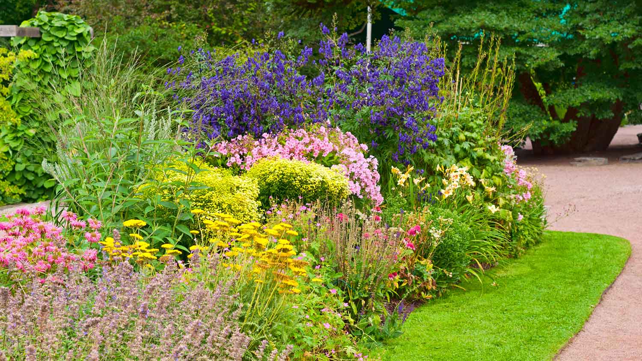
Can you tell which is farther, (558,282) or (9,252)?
(558,282)

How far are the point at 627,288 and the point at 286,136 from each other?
3.10m

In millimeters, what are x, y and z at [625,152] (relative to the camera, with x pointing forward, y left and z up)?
(14500, -6739, 611)

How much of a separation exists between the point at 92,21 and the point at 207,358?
14254 millimetres

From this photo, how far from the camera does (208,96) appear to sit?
602 centimetres

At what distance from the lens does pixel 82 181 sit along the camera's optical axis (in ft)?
13.7

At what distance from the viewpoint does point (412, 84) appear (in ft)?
19.5

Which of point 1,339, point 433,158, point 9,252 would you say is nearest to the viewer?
point 1,339

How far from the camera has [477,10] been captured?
43.1 feet

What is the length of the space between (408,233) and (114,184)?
2.08m

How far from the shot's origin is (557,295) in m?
5.05

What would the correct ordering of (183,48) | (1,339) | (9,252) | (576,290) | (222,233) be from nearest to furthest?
(1,339) < (9,252) < (222,233) < (576,290) < (183,48)

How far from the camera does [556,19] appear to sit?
42.8 feet

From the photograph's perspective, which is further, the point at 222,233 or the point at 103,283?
the point at 222,233

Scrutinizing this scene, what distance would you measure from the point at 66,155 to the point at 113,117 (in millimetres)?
566

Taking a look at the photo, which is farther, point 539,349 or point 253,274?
point 539,349

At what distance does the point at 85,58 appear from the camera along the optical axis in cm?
769

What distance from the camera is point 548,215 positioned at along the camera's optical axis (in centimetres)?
737

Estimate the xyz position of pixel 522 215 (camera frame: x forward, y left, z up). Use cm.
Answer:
(643, -198, -34)

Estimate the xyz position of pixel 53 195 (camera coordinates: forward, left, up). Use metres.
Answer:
(4.21, 1.72, -0.10)

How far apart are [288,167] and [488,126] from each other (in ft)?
9.06

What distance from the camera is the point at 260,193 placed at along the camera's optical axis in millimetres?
5195

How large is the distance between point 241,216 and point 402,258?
3.79 ft
